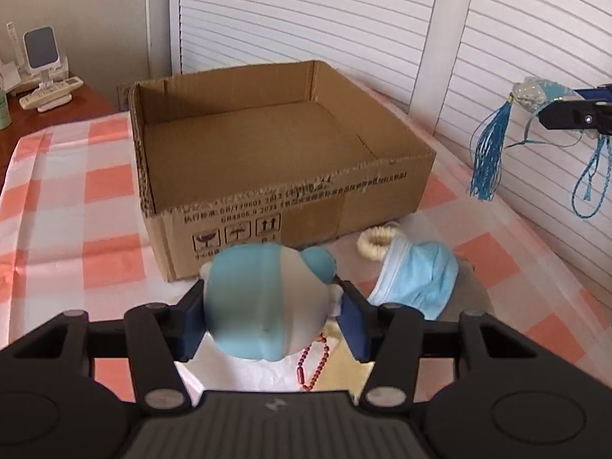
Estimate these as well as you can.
The little round blue-and-white toy is approximately 4.4 cm in width.
The vector from the little round blue-and-white toy at (269, 296) to the pink-and-white checked cloth at (67, 243) has a length of 26.7 cm.
In the comparison between the little round blue-and-white toy and the cardboard box, the closer to the camera is the little round blue-and-white toy.
